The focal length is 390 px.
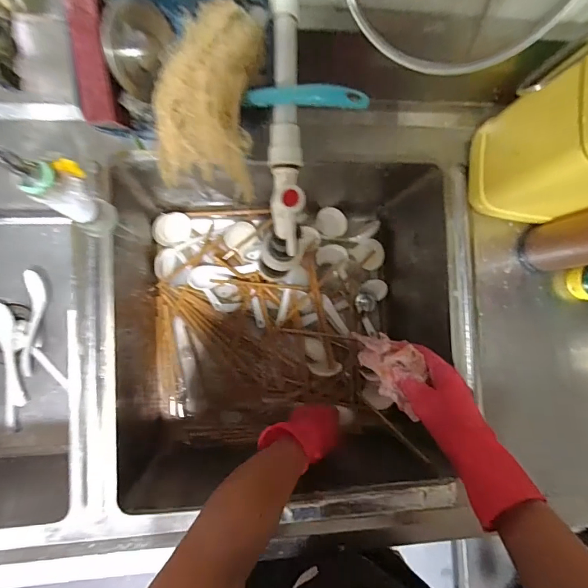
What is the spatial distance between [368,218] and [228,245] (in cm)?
29.5

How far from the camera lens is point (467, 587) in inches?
46.51

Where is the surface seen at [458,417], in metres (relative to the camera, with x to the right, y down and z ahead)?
(0.183, 0.137, 0.437)

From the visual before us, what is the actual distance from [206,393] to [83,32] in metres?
0.60

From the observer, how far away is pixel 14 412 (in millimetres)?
741

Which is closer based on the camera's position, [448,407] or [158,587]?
[158,587]

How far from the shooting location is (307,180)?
79.4 centimetres

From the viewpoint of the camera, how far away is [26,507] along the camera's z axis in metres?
0.76

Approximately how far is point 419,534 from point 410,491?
0.12 m

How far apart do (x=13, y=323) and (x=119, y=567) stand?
1.620ft

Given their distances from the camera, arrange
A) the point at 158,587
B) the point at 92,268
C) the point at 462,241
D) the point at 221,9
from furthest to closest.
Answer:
the point at 462,241, the point at 92,268, the point at 221,9, the point at 158,587

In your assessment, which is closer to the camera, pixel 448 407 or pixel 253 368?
pixel 448 407

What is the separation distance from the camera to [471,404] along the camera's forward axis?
0.44 meters

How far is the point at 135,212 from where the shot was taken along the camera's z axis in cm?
66.6

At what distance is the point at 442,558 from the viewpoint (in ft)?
4.60

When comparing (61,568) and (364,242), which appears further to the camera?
(364,242)

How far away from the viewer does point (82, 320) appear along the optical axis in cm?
49.9

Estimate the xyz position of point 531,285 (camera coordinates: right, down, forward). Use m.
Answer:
(0.341, -0.012, 0.568)

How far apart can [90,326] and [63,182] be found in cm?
21.6

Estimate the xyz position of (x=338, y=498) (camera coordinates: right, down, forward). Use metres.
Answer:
(0.059, 0.271, 0.520)

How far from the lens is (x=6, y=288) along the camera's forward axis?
80.5 centimetres

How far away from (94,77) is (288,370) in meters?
0.57

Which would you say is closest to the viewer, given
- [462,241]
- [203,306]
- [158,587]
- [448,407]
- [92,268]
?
[158,587]
